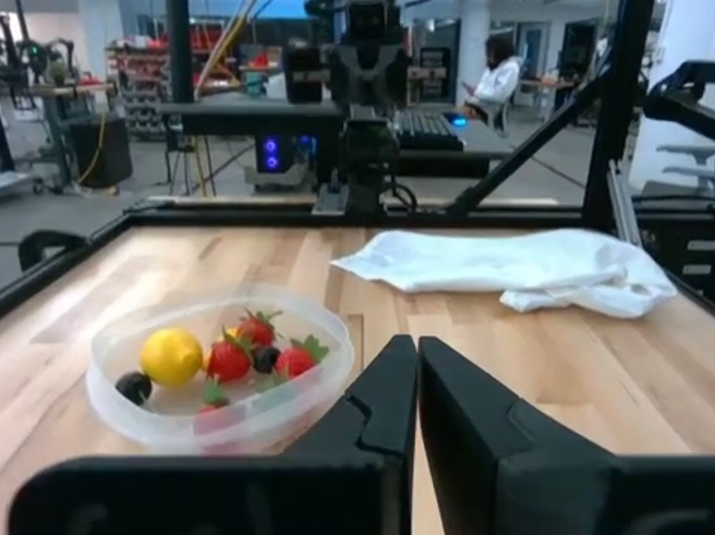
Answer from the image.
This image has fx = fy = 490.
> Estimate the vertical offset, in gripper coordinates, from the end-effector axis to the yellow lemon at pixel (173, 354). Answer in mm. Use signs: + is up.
-129
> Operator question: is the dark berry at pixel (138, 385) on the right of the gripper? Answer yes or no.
no
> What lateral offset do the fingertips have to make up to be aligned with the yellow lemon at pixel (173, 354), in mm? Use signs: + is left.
161
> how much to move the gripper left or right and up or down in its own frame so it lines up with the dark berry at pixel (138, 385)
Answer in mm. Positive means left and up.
[184, -148]
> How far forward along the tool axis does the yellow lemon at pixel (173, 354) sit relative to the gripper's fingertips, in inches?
8.9
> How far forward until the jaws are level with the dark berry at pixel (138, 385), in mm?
211
